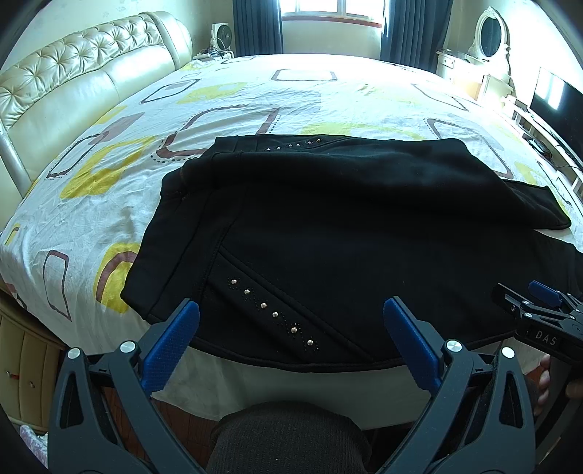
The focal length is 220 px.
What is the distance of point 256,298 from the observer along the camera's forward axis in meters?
0.171

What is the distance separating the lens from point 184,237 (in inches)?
8.18

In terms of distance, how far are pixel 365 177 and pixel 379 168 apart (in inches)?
1.06

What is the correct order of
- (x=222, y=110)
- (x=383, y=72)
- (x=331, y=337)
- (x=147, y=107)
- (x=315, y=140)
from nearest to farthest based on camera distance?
(x=331, y=337)
(x=315, y=140)
(x=222, y=110)
(x=147, y=107)
(x=383, y=72)

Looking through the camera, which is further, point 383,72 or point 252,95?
point 383,72

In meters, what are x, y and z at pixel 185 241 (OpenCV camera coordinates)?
(-0.104, 0.005, 0.204)

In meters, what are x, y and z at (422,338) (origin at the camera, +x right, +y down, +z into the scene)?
(0.053, 0.041, 0.072)

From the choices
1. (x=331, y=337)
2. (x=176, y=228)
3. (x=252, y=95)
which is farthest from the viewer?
(x=252, y=95)

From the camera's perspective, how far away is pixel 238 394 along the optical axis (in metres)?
0.157

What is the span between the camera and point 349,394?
14.4cm

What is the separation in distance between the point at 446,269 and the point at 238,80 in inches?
32.32

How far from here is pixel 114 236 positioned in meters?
0.227

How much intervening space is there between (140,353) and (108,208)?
314 mm

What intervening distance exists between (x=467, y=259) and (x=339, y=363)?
17.7 cm

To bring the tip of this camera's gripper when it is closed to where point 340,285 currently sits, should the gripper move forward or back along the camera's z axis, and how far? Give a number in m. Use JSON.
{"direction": "forward", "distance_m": 0.047}

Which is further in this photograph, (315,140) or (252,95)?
(252,95)

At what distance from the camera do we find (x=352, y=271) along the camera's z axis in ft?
0.606

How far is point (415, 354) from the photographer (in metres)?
0.072

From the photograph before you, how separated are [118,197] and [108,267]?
136 millimetres

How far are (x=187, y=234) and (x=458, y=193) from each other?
0.307 meters

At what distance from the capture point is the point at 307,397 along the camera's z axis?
5.89 inches

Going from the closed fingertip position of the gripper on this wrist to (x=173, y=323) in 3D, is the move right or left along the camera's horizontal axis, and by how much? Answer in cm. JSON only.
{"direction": "left", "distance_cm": 5.1}

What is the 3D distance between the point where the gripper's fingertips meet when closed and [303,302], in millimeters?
43

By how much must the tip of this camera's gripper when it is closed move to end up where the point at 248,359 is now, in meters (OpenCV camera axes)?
(-0.031, 0.057, 0.016)

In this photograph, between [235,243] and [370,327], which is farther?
[235,243]

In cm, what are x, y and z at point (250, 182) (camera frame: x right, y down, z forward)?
(-4.5, -5.9, 24.0)

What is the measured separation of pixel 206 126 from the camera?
0.395 m
